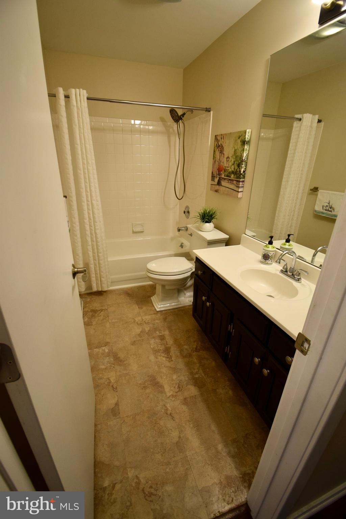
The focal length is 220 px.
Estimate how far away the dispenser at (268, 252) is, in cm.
156.9
